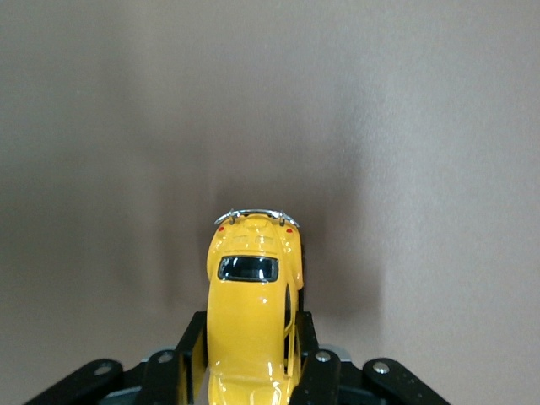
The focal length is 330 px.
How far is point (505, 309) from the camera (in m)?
0.155
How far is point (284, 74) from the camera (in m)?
0.156
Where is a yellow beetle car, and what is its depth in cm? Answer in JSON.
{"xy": [254, 263], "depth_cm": 13.2}
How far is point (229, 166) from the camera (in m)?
0.165
